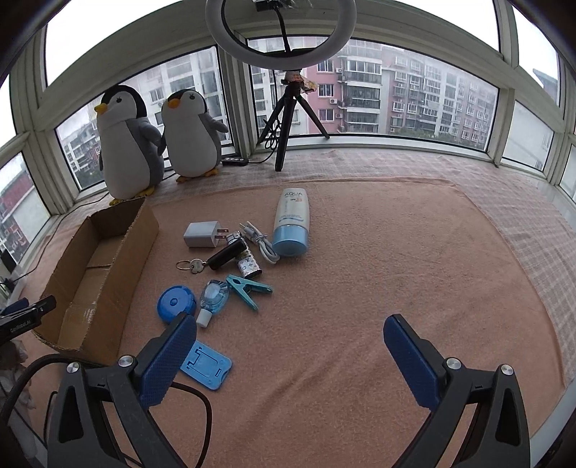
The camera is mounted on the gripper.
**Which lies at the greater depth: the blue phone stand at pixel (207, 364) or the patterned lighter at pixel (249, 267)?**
The patterned lighter

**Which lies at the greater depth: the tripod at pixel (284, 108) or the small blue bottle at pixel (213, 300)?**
The tripod

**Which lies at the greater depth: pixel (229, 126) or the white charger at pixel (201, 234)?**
Pixel (229, 126)

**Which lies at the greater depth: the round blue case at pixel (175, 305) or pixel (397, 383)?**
The round blue case at pixel (175, 305)

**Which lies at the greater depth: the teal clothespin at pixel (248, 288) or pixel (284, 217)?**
Pixel (284, 217)

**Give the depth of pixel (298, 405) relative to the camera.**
158 millimeters

